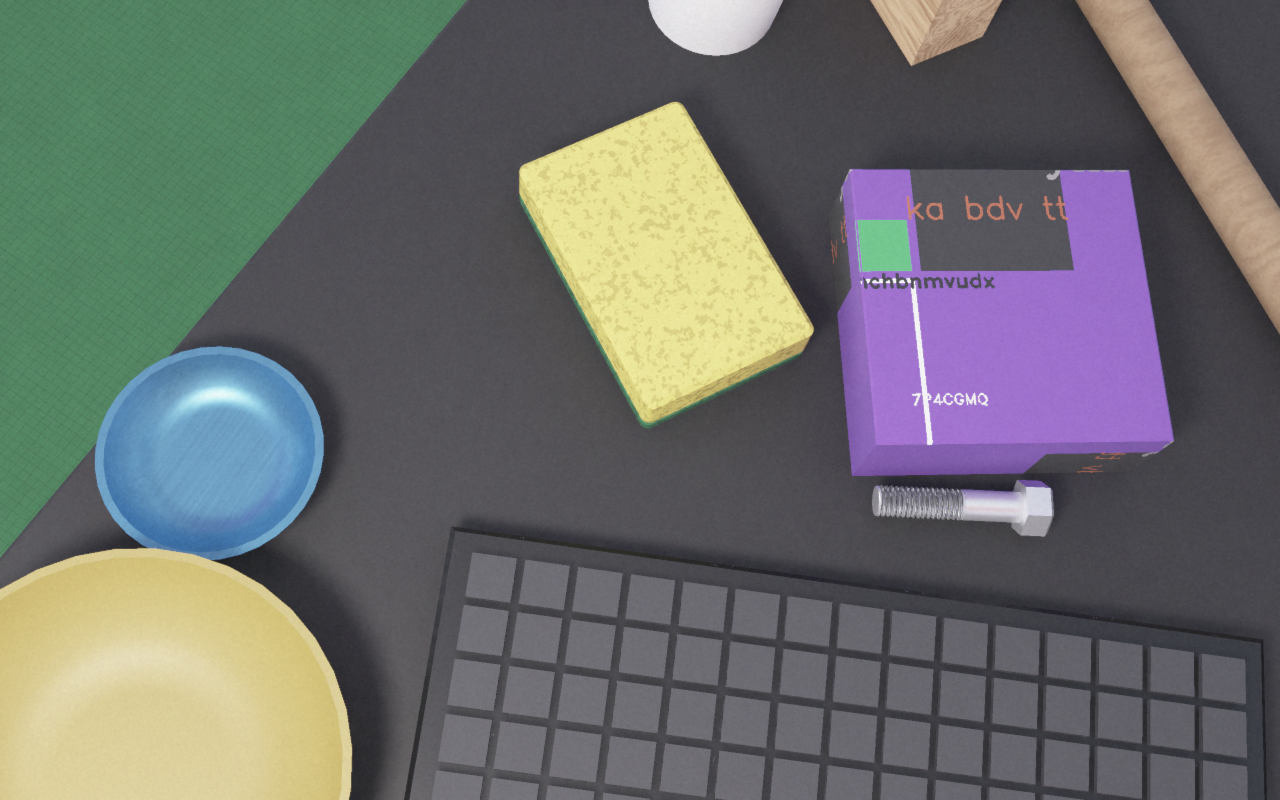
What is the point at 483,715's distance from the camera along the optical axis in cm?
49.7

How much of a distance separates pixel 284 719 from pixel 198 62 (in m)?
1.12

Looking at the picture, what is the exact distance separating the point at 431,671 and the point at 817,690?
135 millimetres

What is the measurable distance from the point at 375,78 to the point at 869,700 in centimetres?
112.0

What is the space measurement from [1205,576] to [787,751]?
180mm

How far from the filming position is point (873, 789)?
0.50m

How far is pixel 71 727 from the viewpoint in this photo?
49.4 cm

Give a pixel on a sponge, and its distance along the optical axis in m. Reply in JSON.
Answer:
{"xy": [663, 263], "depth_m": 0.545}

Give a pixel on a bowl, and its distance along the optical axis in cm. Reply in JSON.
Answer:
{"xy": [209, 452], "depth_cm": 53.0}

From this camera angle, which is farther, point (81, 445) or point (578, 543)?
point (81, 445)

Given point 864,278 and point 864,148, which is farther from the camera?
point 864,148

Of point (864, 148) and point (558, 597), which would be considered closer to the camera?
point (558, 597)

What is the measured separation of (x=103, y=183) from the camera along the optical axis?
4.639ft

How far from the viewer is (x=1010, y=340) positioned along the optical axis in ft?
1.74

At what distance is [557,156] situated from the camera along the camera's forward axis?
556 mm

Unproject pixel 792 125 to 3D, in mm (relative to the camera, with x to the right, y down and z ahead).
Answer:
(63, -114, 599)

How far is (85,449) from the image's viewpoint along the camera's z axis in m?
1.33

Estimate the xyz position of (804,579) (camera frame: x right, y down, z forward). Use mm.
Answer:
(60, 65, 522)

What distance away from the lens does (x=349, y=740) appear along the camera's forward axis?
0.47 metres
